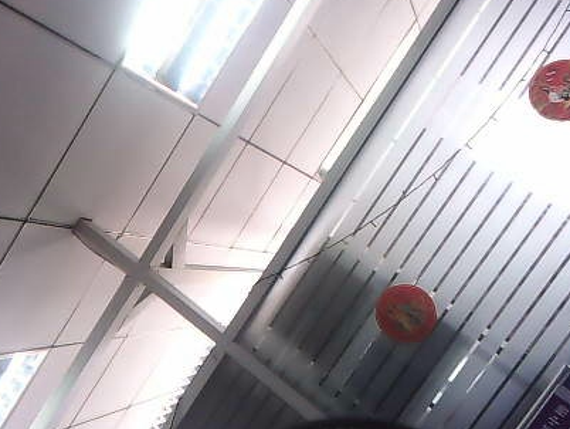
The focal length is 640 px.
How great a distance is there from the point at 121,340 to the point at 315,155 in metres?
1.436

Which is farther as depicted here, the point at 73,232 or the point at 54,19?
the point at 73,232

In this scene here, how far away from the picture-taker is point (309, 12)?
2.181 meters

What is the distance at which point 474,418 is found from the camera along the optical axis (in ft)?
5.753

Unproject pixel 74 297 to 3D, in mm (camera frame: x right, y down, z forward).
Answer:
(-796, 314, 2384)

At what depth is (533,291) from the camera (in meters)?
1.743

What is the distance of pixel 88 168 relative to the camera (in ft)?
6.724

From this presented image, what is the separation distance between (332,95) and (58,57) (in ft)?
5.821

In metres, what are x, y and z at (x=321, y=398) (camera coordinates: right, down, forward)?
(0.106, 0.543, 1.903)

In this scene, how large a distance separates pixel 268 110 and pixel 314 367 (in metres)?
1.275

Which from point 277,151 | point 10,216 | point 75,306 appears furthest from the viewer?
point 277,151

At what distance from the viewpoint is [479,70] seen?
187.2 cm

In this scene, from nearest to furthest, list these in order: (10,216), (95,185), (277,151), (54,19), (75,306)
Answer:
(54,19) < (10,216) < (95,185) < (75,306) < (277,151)

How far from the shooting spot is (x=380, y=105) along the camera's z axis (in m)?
1.933

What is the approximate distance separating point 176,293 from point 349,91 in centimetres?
175.9

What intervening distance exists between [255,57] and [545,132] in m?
1.164

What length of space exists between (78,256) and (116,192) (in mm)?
271

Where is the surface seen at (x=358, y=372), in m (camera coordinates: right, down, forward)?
(0.211, 0.459, 1.875)

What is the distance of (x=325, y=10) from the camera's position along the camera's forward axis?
273.2 cm

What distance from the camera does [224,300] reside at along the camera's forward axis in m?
2.771

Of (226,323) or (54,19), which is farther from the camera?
(226,323)

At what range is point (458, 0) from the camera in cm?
189.5

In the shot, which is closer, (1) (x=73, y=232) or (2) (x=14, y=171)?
(2) (x=14, y=171)
